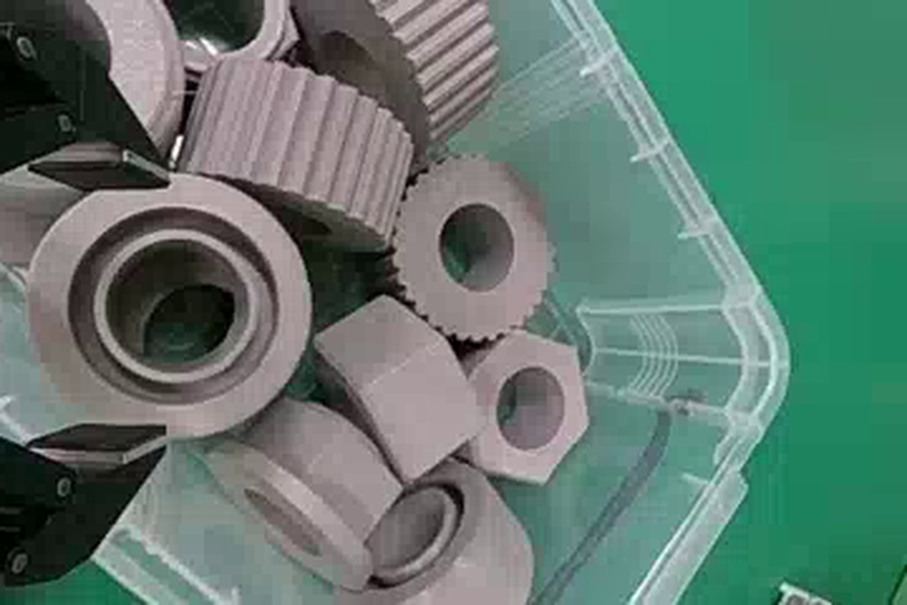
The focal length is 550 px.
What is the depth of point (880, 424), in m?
0.56
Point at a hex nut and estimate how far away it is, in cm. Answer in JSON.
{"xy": [527, 437], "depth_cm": 34.2}
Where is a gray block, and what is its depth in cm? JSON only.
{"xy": [406, 379], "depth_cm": 25.3}
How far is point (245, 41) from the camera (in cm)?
29.8
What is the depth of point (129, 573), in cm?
16.1
